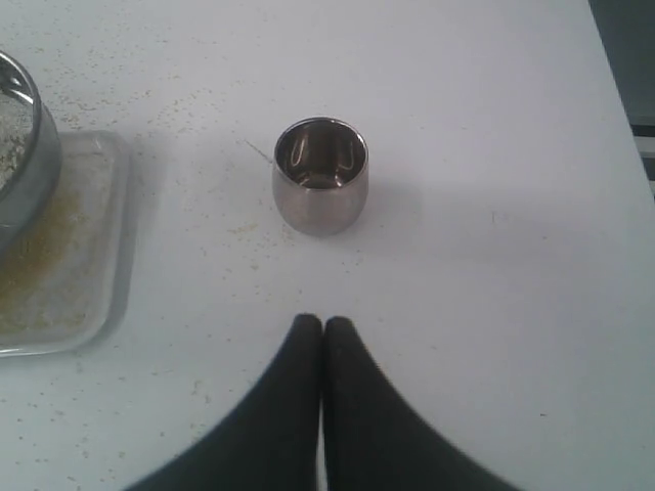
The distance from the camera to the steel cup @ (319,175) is 16.6 inches.
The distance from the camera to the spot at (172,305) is 15.1 inches.
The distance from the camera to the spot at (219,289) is 15.4 inches.
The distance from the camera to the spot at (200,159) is 18.0 inches.
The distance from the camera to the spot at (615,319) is 14.9 inches.
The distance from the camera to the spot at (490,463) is 12.9 inches.
